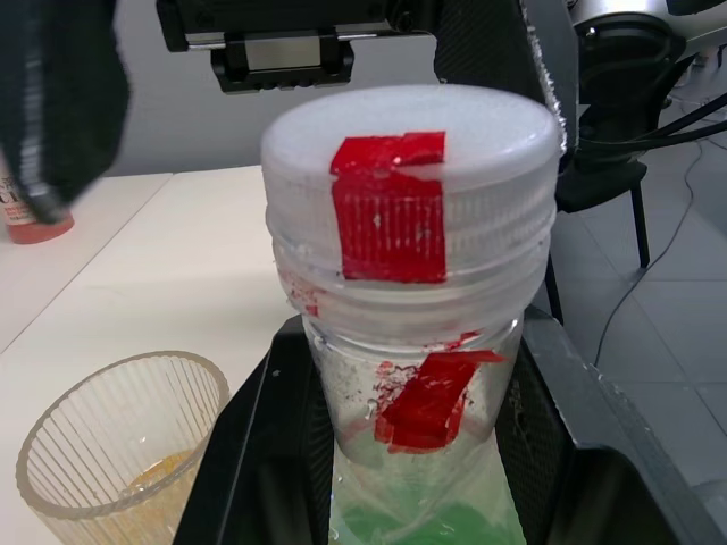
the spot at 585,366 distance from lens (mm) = 63
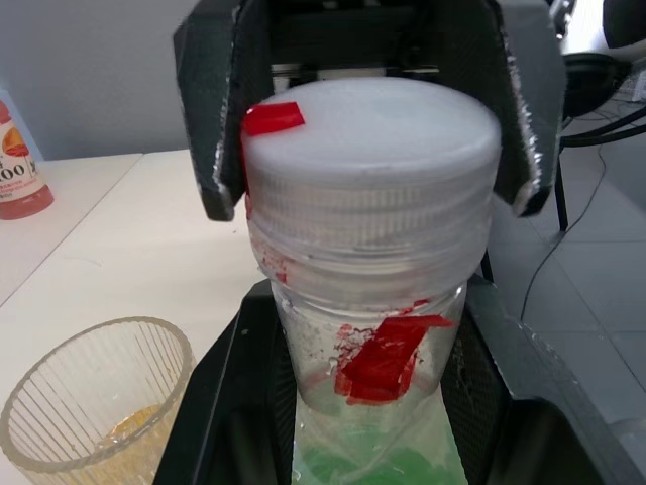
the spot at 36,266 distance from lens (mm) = 389
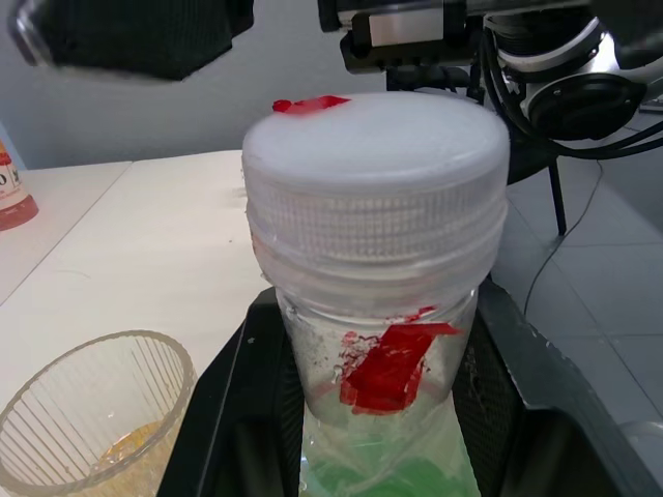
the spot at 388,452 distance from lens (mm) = 78
